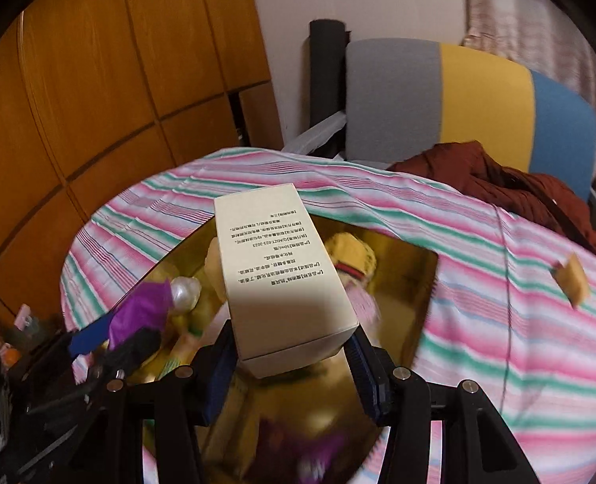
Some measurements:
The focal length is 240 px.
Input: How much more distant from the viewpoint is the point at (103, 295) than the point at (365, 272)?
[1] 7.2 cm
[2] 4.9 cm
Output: [1]
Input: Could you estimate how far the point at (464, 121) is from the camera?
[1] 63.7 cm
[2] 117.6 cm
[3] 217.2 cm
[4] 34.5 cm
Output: [1]
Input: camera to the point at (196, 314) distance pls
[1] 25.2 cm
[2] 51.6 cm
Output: [1]
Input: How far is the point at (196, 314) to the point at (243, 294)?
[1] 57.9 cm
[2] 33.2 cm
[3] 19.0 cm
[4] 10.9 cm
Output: [3]
